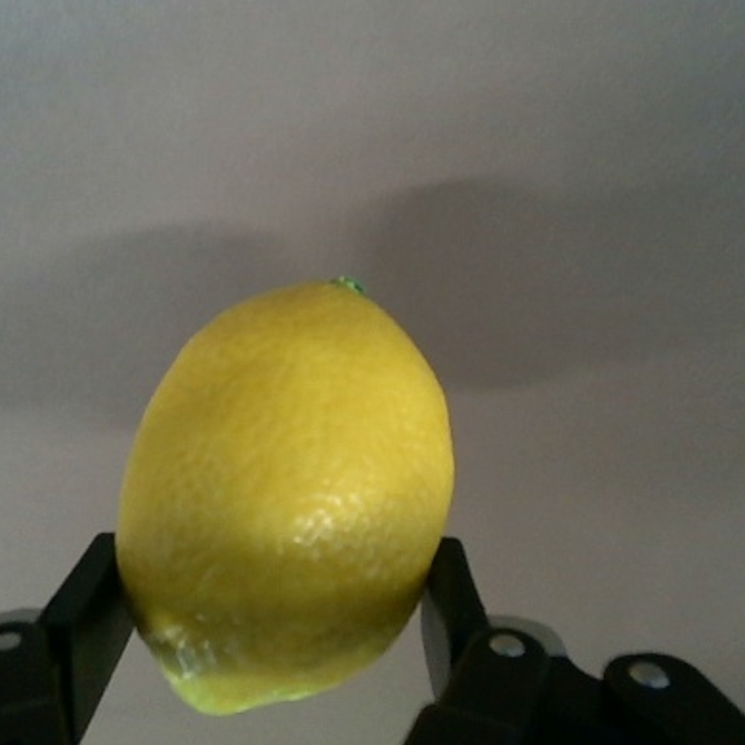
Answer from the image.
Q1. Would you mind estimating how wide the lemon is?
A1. 6.6 centimeters

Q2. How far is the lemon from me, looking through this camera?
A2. 12.8 centimeters

